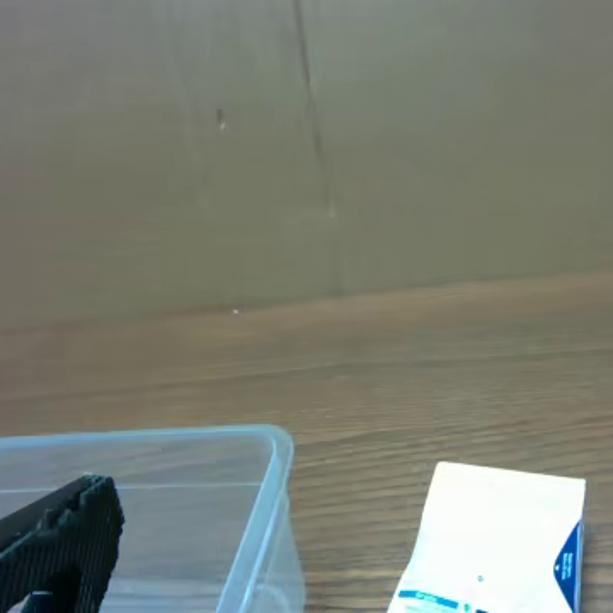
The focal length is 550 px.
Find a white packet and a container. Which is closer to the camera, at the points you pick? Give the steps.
White packet: at (494, 561), depth ≈ 25.4 cm
Container: at (206, 550), depth ≈ 31.6 cm
Comparison: 25.4 < 31.6
Closer to the camera: white packet
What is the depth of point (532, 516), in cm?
27.5
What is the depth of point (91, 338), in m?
0.65
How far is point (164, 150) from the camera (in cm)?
59.9
